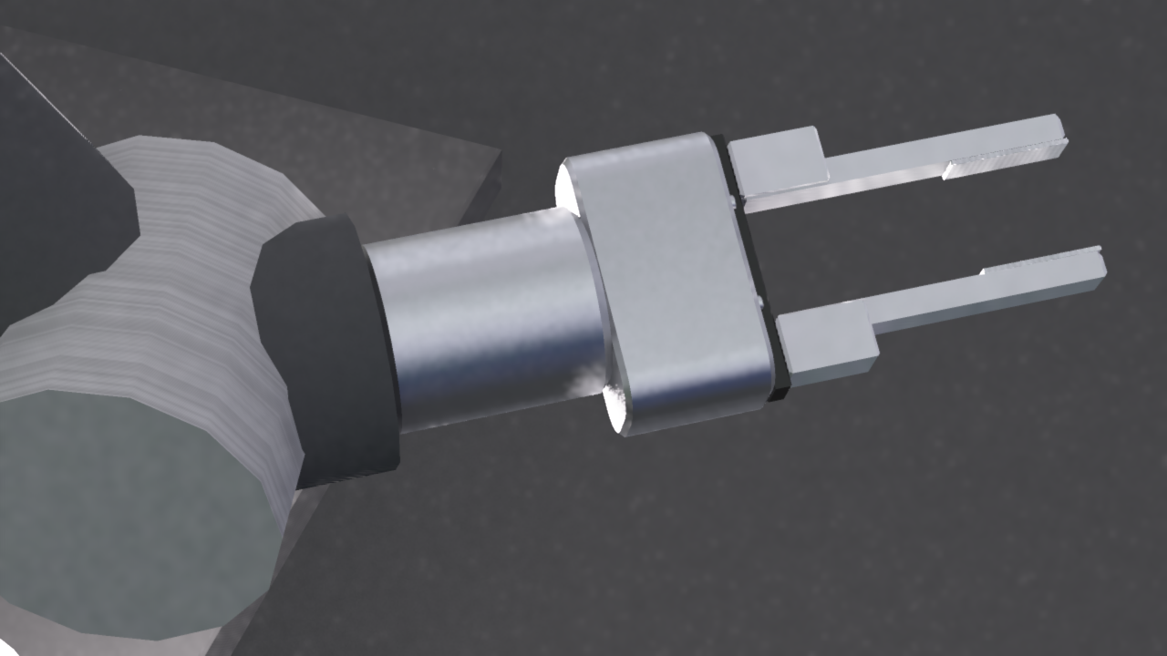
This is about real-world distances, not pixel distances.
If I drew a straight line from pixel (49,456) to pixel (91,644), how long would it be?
~47.1 cm
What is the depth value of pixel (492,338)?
~94.9 cm
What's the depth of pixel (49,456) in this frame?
~90.3 cm
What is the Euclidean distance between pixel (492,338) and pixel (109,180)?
~12.5 cm
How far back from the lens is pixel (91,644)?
~135.9 cm
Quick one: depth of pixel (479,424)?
~275.9 cm
